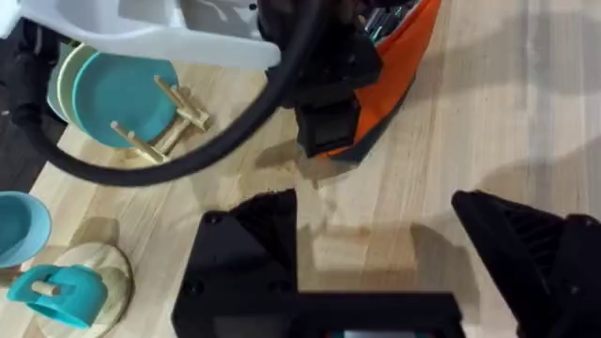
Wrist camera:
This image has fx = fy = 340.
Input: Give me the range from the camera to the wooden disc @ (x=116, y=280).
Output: It's 0.347 m away.
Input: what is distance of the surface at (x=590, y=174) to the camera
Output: That's 0.331 m.
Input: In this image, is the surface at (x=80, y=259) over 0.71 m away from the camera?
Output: No
